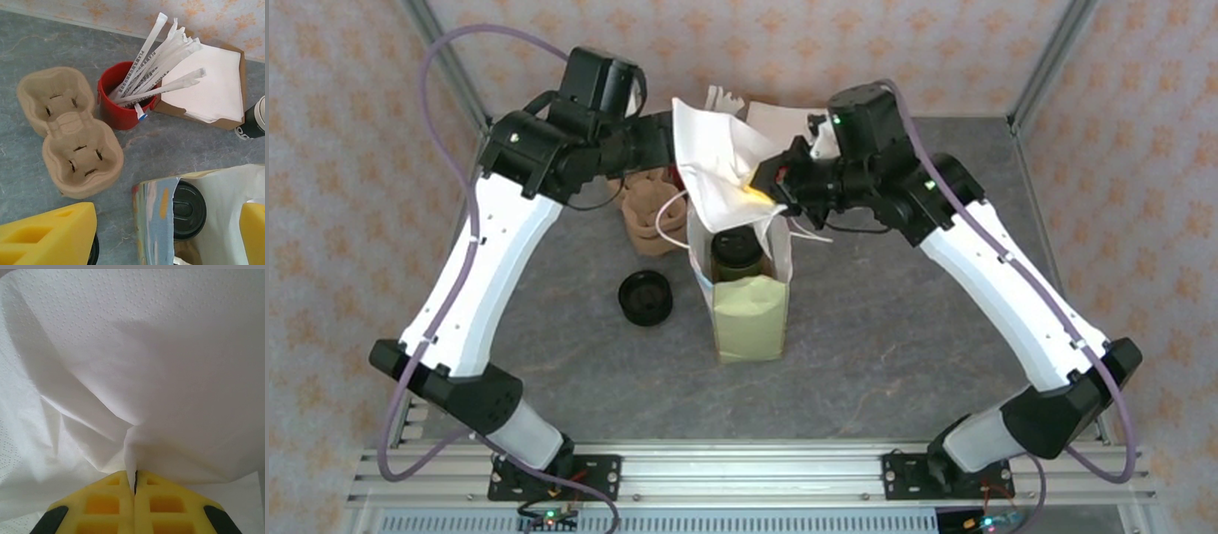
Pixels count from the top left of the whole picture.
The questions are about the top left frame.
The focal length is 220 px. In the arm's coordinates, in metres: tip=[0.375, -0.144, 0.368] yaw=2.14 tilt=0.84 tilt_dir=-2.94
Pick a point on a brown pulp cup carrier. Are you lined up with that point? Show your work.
Brown pulp cup carrier: pixel (67, 131)
Where the gripper would land, going straight down: (101, 207)
Offset right in the picture ≈ -0.066 m
Offset up in the picture ≈ 0.111 m
Picture right, in the arm's axes = (cos(yaw), sin(yaw)) = (cos(2.14), sin(2.14)) = (-0.539, 0.842)
Picture up, in the arm's axes = (-sin(yaw), cos(yaw)) = (-0.842, -0.539)
Move = offset right × picture right + offset up × picture up = -0.066 × (-0.539, 0.842) + 0.111 × (-0.842, -0.539) = (-0.058, -0.115) m
Target = tip + move = (0.375, -0.144) + (-0.058, -0.115) = (0.317, -0.259) m
Length of the move = √((-0.058)² + (-0.115)²) = 0.129 m
Lined up (within 0.02 m)? 0.129 ≥ 0.02, so no
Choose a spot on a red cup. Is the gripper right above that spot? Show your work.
Red cup: pixel (114, 106)
Where the gripper would land, going straight down: (101, 207)
Offset right in the picture ≈ 0.001 m
Offset up in the picture ≈ 0.159 m
Picture right, in the arm's axes = (cos(yaw), sin(yaw)) = (cos(2.14), sin(2.14)) = (-0.539, 0.842)
Picture up, in the arm's axes = (-sin(yaw), cos(yaw)) = (-0.842, -0.539)
Move = offset right × picture right + offset up × picture up = 0.001 × (-0.539, 0.842) + 0.159 × (-0.842, -0.539) = (-0.134, -0.085) m
Target = tip + move = (0.375, -0.144) + (-0.134, -0.085) = (0.241, -0.229) m
Length of the move = √((-0.134)² + (-0.085)²) = 0.159 m
Lined up (within 0.02 m)? 0.159 ≥ 0.02, so no
